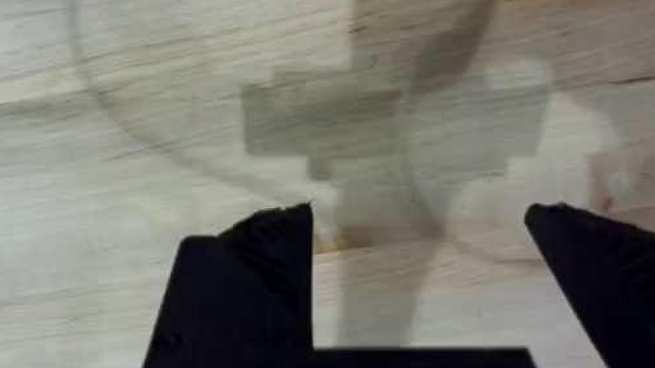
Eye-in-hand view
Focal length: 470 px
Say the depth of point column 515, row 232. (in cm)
33.5
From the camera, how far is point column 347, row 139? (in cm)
30.3
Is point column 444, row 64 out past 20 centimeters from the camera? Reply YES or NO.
YES.
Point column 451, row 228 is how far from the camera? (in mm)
332
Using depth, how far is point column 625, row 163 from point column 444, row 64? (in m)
0.142
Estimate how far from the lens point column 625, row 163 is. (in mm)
318
